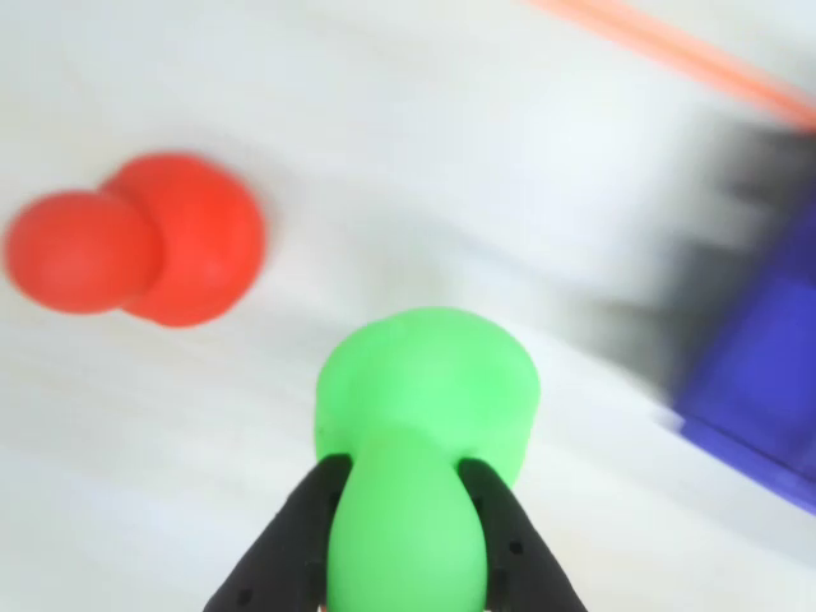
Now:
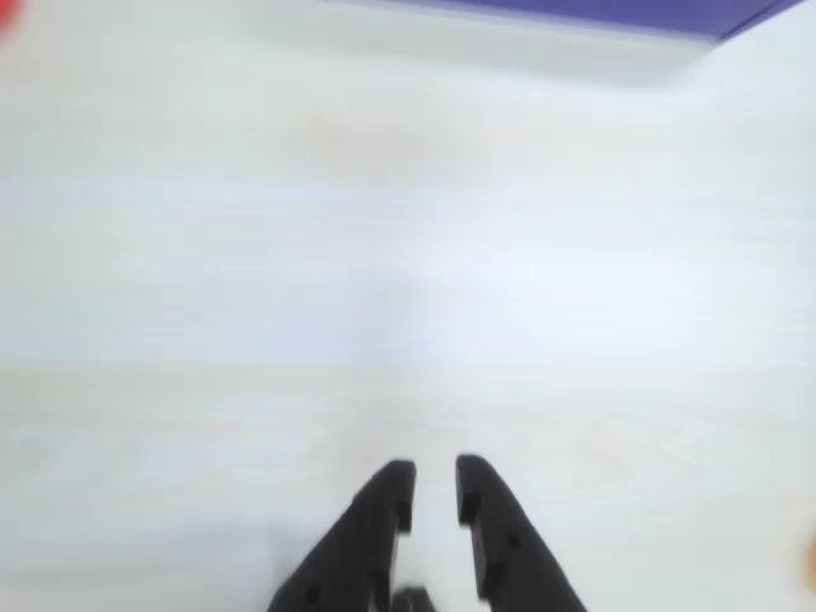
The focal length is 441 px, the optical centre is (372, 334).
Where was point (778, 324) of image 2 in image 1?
out of view
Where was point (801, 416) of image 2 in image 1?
out of view
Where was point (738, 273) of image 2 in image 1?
out of view
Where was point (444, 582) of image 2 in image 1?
out of view
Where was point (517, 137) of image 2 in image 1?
out of view
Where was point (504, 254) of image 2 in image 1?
out of view
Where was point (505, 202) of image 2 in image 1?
out of view
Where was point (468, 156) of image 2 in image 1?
out of view
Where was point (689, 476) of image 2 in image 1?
out of view
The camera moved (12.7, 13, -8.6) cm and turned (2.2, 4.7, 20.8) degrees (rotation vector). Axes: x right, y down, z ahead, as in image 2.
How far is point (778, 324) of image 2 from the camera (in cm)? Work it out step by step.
In image 1: out of view, so can't triangulate
Depth by eye ≈ 25.9 cm
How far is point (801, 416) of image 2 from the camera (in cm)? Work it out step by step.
In image 1: out of view, so can't triangulate
Depth by eye ≈ 25.1 cm
